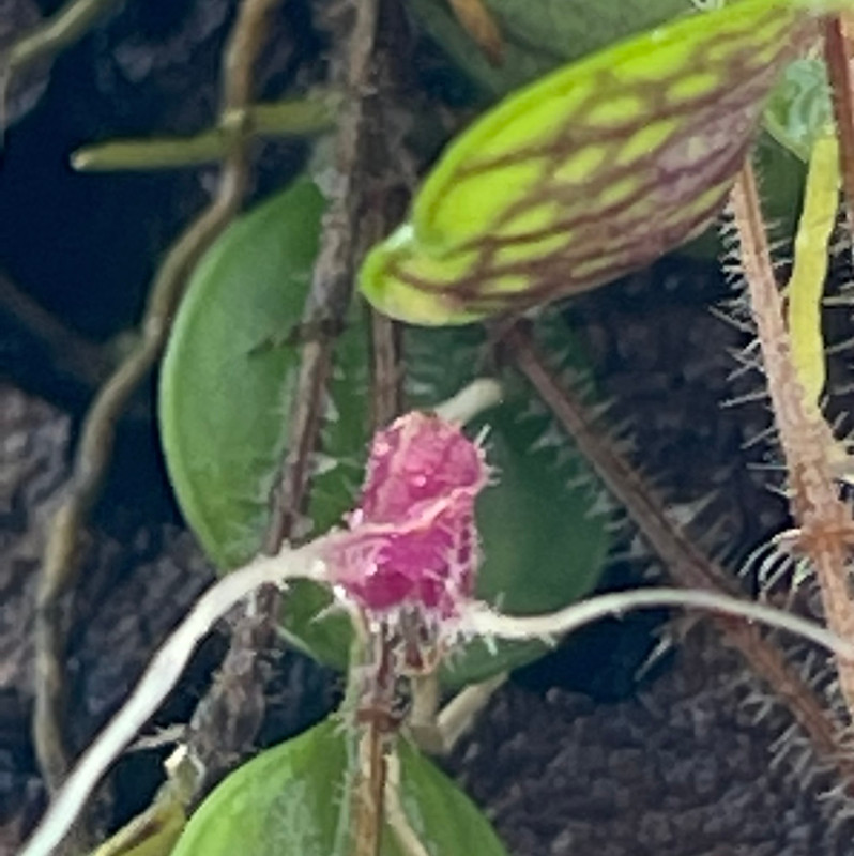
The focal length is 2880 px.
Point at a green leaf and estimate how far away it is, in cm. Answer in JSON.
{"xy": [250, 439], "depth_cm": 11.9}
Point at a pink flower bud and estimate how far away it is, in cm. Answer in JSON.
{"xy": [412, 521], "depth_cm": 10.6}
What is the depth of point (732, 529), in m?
0.133
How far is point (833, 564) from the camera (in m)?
0.109
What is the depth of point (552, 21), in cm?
12.1
